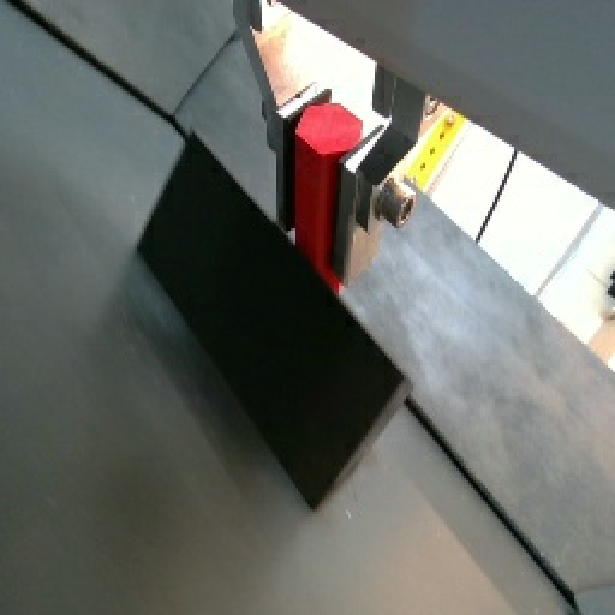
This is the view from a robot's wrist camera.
**Find the depth of the point at <97, 373>.**
103 mm.

**Tell me the distance from the viewpoint to the point at <445, 503>.**
237 mm.

**Which of these two is further from the camera: the point at <15, 128>, the point at <34, 284>?**
The point at <15, 128>.

**Does the point at <15, 140> lie beyond 70 mm of the camera? (Y/N)**
Y.

**quick q: the point at <39, 474> under 97 mm from the cam? (Y/N)**
Y.

**Depth of the point at <296, 217> from the viewer?**
137 mm.

**How far is the point at <39, 474> away from the point at <34, 284>?**
53 mm.

